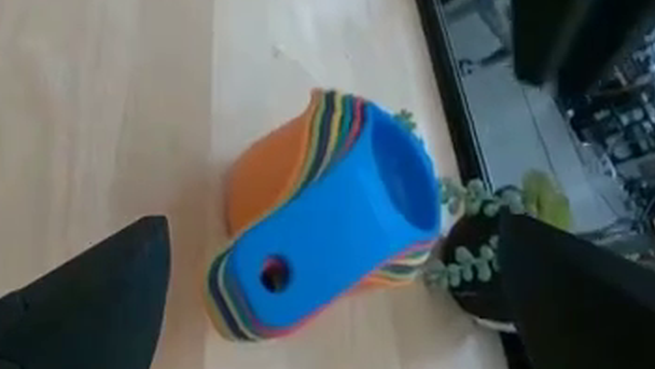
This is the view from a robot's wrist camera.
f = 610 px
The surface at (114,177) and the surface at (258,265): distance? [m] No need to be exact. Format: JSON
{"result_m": 0.07}
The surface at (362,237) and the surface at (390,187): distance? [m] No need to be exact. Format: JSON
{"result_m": 0.05}
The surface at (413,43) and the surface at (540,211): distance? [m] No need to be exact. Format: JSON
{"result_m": 0.23}
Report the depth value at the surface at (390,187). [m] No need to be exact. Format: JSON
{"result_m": 0.24}
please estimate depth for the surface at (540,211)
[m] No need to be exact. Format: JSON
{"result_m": 0.39}
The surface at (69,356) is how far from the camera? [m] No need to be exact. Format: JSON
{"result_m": 0.07}
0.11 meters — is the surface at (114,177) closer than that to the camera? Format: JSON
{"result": false}
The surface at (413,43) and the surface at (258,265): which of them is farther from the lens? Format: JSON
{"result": "surface at (413,43)"}
